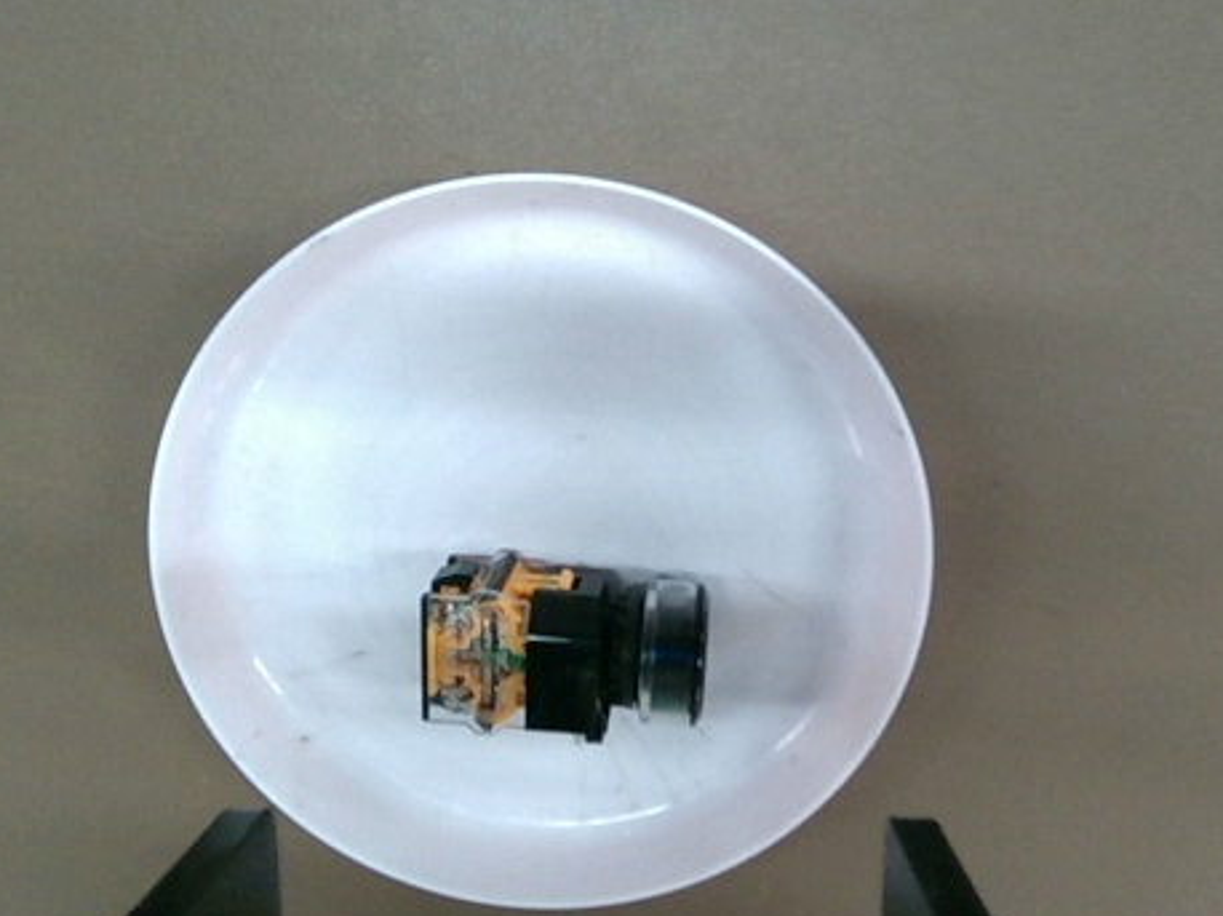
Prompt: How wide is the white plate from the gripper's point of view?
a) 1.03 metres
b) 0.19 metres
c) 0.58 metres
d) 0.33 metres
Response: b

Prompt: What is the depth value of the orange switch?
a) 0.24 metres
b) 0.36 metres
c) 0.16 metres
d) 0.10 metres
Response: a

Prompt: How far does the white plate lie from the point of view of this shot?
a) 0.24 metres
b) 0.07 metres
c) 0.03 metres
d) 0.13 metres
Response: a

